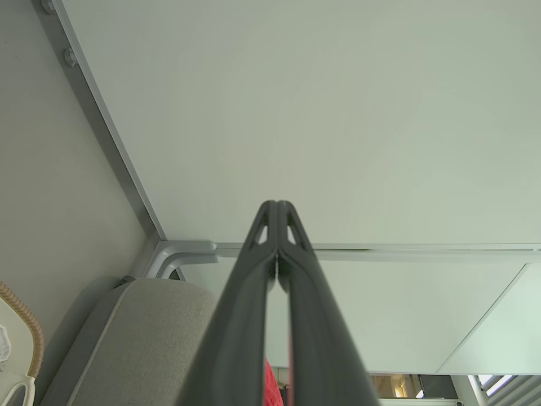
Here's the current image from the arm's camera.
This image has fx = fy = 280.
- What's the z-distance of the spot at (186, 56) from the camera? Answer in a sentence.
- The camera sees the spot at (186, 56) at a depth of 579 millimetres.
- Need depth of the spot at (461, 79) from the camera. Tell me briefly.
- The depth at the spot at (461, 79) is 569 millimetres.
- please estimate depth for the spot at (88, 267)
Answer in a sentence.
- From the lens, the spot at (88, 267) is about 701 millimetres away.
